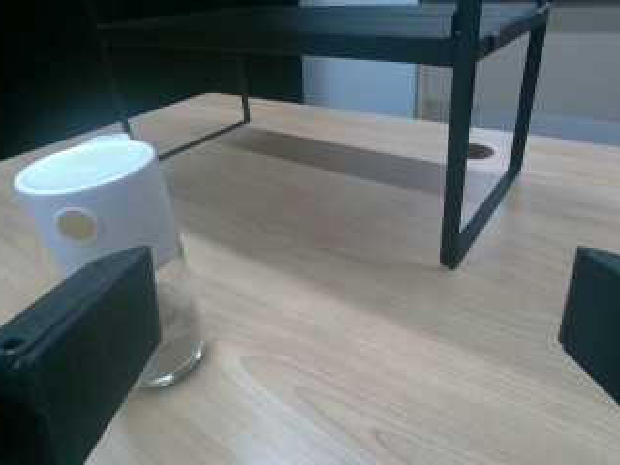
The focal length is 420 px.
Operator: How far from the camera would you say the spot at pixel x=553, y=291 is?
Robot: 34.0 cm.
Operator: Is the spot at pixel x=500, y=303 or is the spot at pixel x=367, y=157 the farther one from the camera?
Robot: The spot at pixel x=367, y=157.
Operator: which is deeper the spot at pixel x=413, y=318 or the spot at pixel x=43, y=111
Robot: The spot at pixel x=43, y=111.
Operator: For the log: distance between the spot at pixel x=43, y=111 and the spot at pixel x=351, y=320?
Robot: 91.3 cm.
